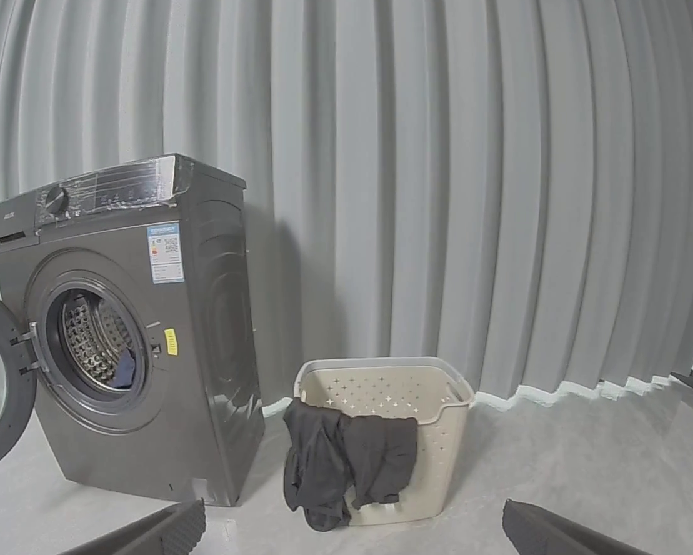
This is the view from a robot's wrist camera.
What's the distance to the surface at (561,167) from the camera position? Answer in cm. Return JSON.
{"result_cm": 111.1}
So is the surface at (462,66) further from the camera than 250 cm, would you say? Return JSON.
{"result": false}
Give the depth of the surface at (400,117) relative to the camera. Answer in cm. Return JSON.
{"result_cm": 109.4}
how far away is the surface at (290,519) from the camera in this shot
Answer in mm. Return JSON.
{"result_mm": 668}
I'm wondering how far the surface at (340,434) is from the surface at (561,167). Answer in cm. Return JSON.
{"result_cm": 124.3}
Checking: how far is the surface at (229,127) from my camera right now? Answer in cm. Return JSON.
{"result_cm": 105.4}
